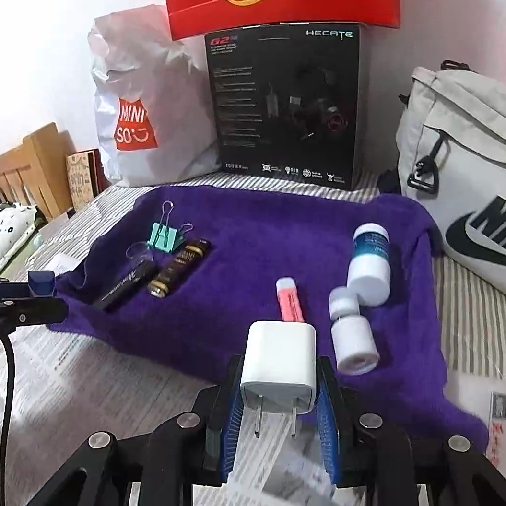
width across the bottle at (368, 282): 3.3 cm
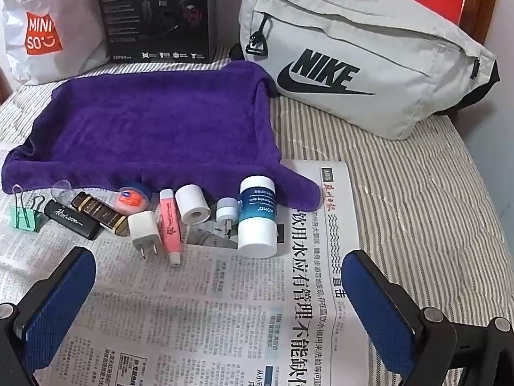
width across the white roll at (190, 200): 2.8 cm
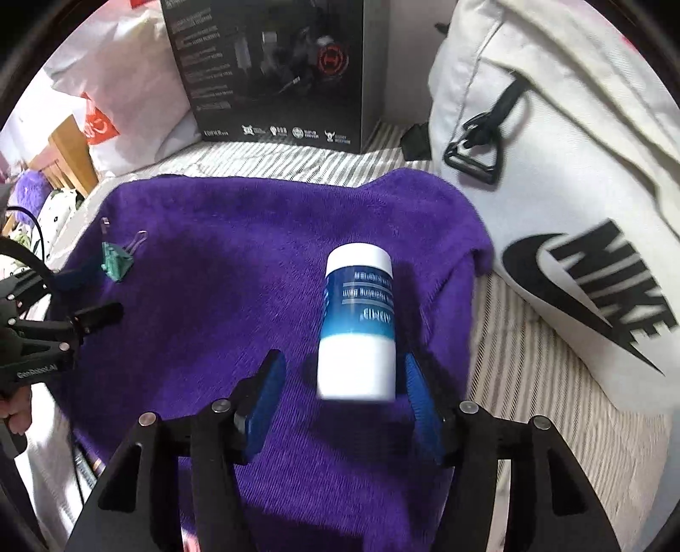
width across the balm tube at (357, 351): 3.2 cm
